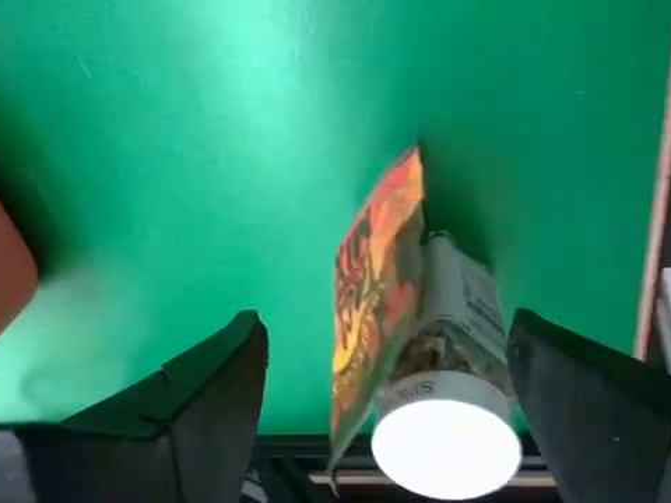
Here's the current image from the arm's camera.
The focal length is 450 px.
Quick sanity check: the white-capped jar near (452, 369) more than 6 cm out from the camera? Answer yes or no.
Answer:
yes
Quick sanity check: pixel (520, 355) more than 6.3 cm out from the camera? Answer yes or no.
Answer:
yes
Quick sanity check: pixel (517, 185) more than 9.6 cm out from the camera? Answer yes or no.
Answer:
yes
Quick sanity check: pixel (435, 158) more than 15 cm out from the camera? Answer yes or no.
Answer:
yes
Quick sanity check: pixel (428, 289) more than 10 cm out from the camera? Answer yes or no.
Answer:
yes
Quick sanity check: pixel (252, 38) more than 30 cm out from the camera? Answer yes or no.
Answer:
no
